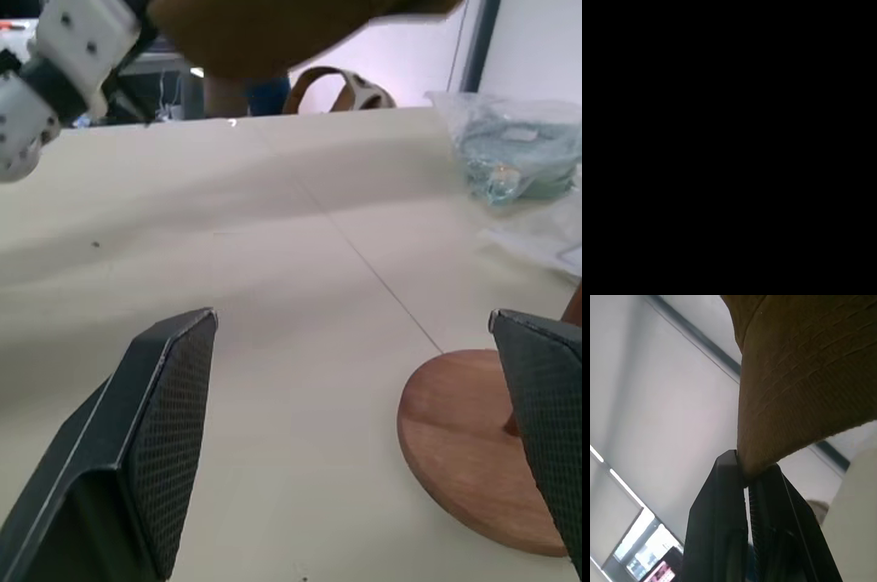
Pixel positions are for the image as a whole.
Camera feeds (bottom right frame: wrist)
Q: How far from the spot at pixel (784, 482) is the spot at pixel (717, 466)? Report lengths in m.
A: 0.02 m
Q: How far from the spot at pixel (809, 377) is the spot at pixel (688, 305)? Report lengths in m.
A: 1.00 m
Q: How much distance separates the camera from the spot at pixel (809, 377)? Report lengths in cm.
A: 6 cm
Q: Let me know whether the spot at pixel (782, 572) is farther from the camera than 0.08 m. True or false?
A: false
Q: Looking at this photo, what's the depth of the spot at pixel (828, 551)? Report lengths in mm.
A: 63 mm
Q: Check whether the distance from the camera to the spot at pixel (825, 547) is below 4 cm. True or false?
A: false
